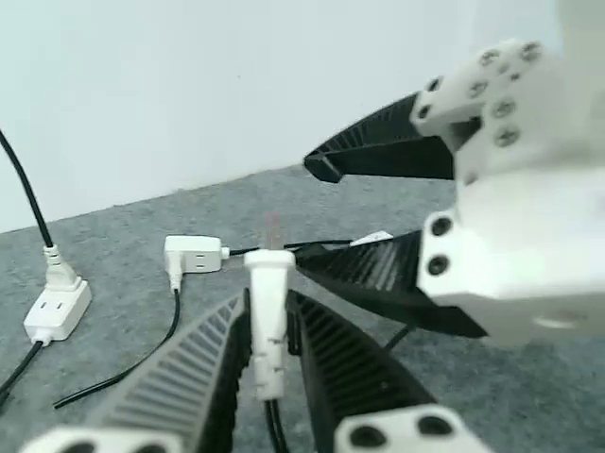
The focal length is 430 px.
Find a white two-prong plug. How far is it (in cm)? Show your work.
Position in the image: (53, 316)
Edges: (48, 343), (69, 266)
Span in pixels = √((69 − 48)² + (343 − 266)²) = 80 px
True span ≈ 5.7 cm
Depth = focal length × true span / span in pixels = 430 × 5.7 / 80 = 30.6 cm
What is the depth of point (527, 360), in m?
0.327
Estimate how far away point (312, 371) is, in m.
0.093
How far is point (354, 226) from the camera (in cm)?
47.6
